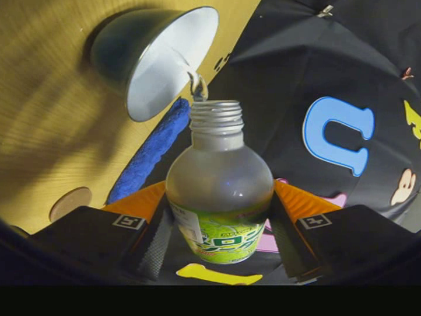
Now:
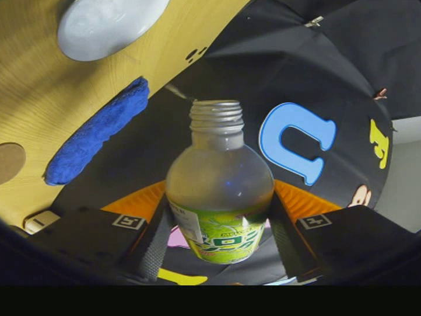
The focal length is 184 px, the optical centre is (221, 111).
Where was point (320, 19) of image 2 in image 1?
[330, 8]
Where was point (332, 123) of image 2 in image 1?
[369, 111]
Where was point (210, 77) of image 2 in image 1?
[240, 83]
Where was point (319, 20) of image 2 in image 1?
[330, 9]
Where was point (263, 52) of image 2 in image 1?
[287, 51]
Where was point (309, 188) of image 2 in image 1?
[356, 178]
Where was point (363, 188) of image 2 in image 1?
[408, 172]
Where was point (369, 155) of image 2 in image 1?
[409, 138]
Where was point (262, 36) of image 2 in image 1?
[280, 34]
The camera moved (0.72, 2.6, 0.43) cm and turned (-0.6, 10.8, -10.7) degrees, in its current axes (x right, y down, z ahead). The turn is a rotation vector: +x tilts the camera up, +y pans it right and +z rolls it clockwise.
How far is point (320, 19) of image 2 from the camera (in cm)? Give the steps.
In image 1: (330, 8)
Lens distortion: too large to triangulate
Estimated depth: about 55.2 cm
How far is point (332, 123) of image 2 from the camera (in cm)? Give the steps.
In image 1: (369, 111)
Lens distortion: too large to triangulate
Estimated depth: about 56.4 cm
